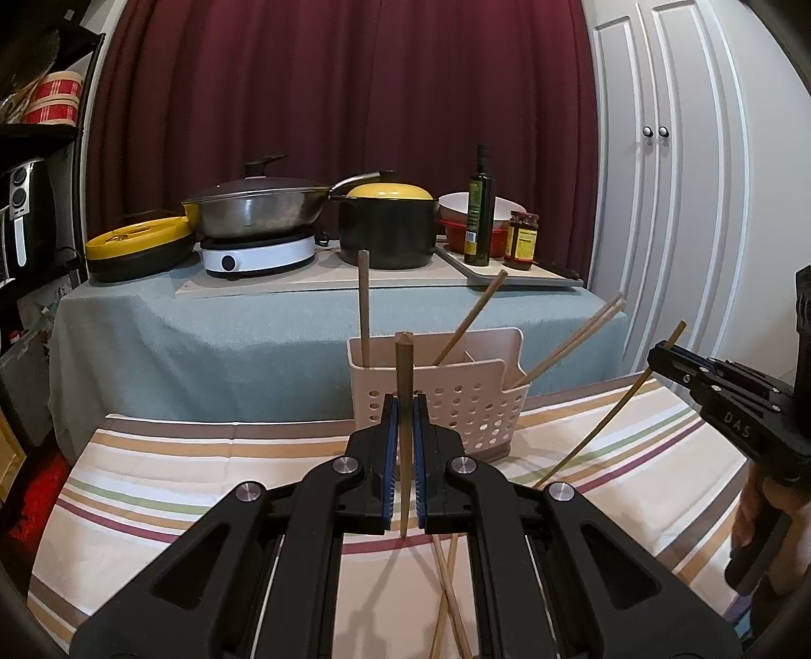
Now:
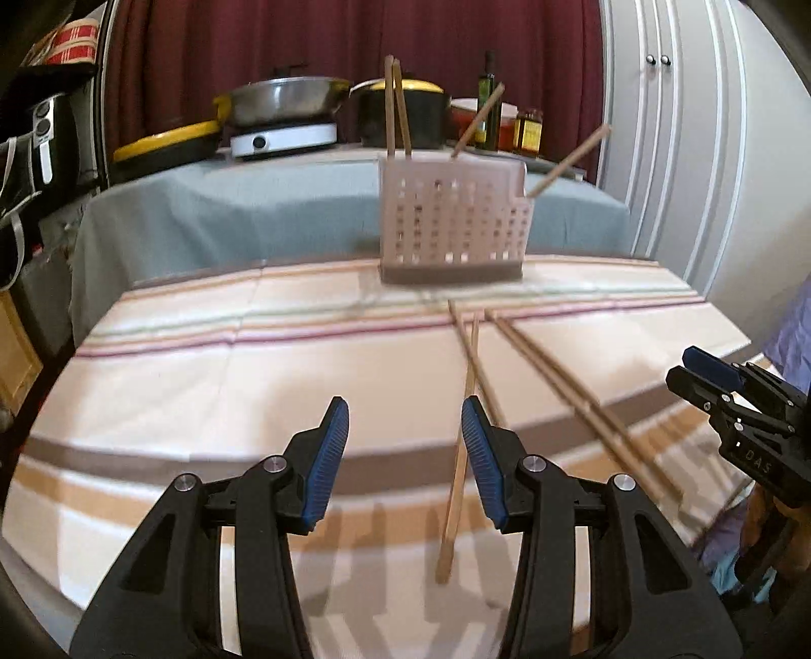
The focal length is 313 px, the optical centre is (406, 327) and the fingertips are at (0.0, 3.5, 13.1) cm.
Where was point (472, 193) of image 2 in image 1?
[457, 396]
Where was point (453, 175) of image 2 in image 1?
[435, 382]
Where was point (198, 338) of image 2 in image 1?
[175, 529]
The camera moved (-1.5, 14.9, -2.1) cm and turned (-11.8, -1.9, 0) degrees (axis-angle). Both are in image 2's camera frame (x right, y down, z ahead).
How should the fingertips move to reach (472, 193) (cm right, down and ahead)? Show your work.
Match in image 1: (457, 396)
Lens distortion: too large to triangulate
Estimated depth ≈ 31.1 cm
Right of the camera ≈ 7.1 cm
Down from the camera ≈ -14.5 cm
Offset = (right, down, depth) − fingertips = (7.1, -14.5, 31.1) − (0.0, 3.5, 13.1) = (7.1, -18.0, 18.0) cm
Between the fingers? no
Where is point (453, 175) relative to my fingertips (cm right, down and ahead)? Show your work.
Match in image 1: (435, 382)
Lens distortion: too large to triangulate
Estimated depth ≈ 29.6 cm
Right of the camera ≈ 5.0 cm
Down from the camera ≈ -15.8 cm
Offset = (right, down, depth) − fingertips = (5.0, -15.8, 29.6) − (0.0, 3.5, 13.1) = (5.0, -19.3, 16.5) cm
Between the fingers? no
